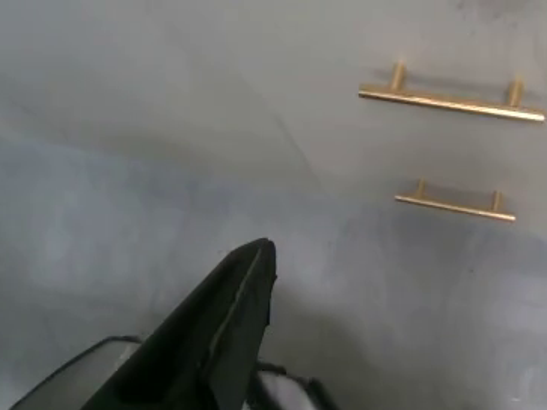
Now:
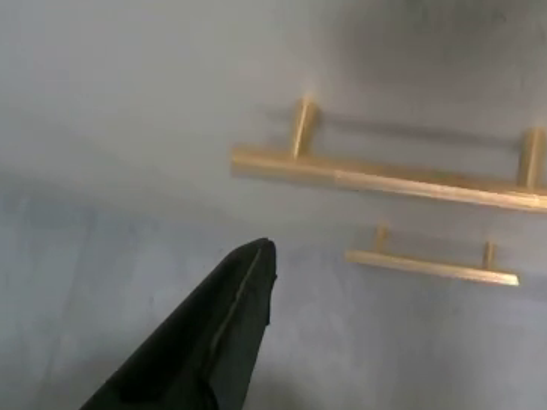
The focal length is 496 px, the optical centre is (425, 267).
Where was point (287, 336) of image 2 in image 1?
[337, 283]
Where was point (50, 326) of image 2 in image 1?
[155, 268]
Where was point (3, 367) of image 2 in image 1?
[117, 297]
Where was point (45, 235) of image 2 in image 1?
[158, 200]
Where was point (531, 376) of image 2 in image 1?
[527, 322]
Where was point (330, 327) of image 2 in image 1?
[372, 278]
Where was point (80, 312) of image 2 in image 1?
[179, 258]
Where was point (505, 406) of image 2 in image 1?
[506, 345]
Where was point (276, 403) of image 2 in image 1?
[326, 334]
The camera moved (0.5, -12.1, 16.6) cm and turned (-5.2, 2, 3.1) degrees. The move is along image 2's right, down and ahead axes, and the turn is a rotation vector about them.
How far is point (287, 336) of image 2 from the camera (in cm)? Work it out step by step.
In image 1: (337, 283)
Lens distortion: small
Corrected for the turn = (337, 283) rotated by (5.2, -2, -3.1) degrees = (319, 243)
Shift in y = 243 - 336 = -93 px
Pixels from centre = 243 - 267 = -24 px
Depth = (focal length · move down - pixels from centre · move ahead) / shift = (496 · (-12.1) - (-24) · 16.6) / (-93) = (-6001.6 - (-398.4)) / (-93) = -5603.2 / (-93) = 60.2 cm
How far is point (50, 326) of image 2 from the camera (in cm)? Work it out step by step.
In image 1: (155, 268)
Lens distortion: small
Corrected for the turn = (155, 268) rotated by (5.2, -2, -3.1) degrees = (131, 238)
Shift in y = 238 - 326 = -88 px
Pixels from centre = 238 - 267 = -29 px
Depth = (focal length · move down - pixels from centre · move ahead) / shift = (496 · (-12.1) - (-29) · 16.6) / (-88) = (-6001.6 - (-481.4)) / (-88) = -5520.2 / (-88) = 62.7 cm
